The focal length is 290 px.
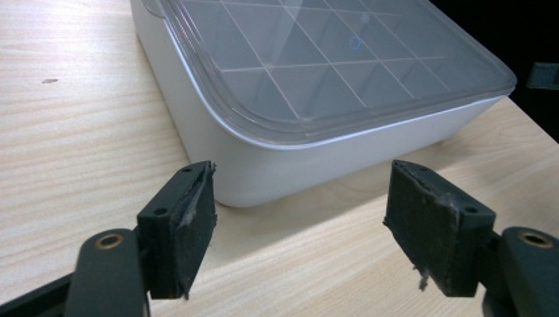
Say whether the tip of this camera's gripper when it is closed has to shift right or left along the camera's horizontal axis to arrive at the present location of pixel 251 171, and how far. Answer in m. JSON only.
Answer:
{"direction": "left", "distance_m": 0.025}

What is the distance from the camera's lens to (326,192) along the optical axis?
0.758ft

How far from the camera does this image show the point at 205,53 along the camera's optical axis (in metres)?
0.144

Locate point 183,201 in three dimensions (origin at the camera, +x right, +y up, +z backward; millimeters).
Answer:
(-25, -11, -74)

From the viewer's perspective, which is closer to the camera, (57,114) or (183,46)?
(183,46)

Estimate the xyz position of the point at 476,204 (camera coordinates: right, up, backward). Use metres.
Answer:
(0.048, -0.011, -0.070)

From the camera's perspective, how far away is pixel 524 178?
1.165 feet

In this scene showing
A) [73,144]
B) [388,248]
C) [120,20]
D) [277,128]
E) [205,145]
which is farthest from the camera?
[120,20]

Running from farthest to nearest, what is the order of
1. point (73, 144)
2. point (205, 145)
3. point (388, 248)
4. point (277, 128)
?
point (388, 248), point (73, 144), point (205, 145), point (277, 128)

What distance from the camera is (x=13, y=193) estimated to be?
0.154 metres

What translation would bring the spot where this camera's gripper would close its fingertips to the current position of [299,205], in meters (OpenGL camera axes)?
(0.006, -0.027, -0.102)

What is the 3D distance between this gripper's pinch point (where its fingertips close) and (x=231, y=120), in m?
0.042

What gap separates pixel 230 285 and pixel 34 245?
0.103 m

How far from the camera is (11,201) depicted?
0.499 feet

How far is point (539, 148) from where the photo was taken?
0.422 meters

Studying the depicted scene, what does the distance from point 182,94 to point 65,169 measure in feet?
0.275

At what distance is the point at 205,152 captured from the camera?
161 mm

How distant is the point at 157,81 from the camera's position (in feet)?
0.746

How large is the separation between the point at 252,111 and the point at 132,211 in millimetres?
100

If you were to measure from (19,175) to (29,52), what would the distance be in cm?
10.4

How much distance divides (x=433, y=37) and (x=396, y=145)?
15.0 centimetres

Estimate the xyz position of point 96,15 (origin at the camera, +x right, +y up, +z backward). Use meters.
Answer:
(-0.163, 0.128, -0.253)

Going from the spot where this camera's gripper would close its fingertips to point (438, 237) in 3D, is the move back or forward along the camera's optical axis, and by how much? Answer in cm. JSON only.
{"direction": "back", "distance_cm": 4.0}

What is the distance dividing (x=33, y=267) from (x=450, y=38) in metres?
0.393

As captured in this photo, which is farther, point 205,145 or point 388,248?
point 388,248

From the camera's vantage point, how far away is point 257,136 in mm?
129

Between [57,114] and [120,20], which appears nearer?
[57,114]
